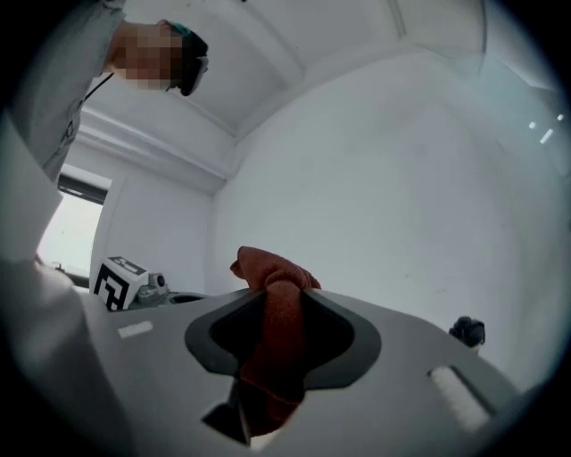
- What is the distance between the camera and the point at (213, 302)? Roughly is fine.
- Around 70mm.
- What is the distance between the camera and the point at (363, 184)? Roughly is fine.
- Around 545mm.
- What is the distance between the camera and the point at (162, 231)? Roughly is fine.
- Around 1030mm.
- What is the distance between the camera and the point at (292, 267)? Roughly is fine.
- Around 108mm.
